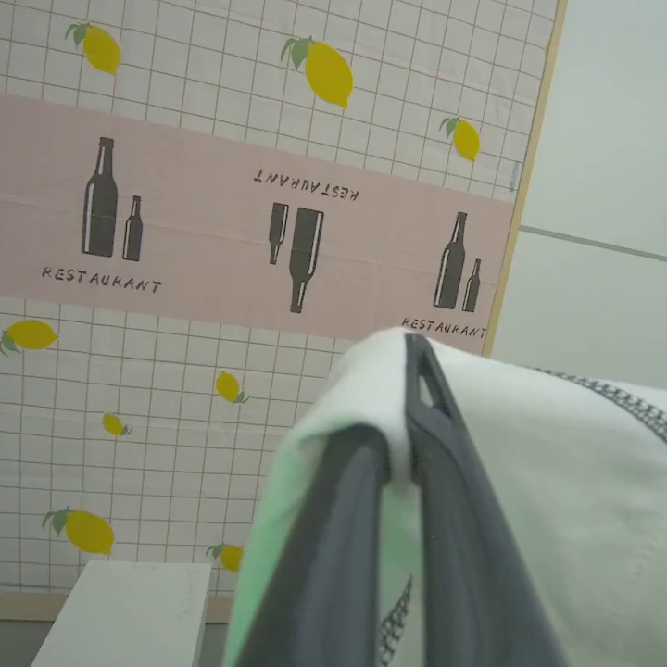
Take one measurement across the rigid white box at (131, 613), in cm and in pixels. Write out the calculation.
Actual size ≈ 22.4 cm
Edge pixels: (59, 613), (206, 613)
Size in the image = 206 − 59 = 147 px
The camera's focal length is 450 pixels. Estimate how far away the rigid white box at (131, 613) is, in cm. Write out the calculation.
Distance = focal length × actual size ÷ size in the image = 450 × 22.4 ÷ 147 = 68.6 cm
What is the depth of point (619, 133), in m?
1.054
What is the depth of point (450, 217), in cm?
82.1
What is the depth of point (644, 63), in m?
1.032
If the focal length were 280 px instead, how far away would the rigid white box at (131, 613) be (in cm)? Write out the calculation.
Distance = focal length × actual size ÷ size in the image = 280 × 22.4 ÷ 147 = 42.7 cm
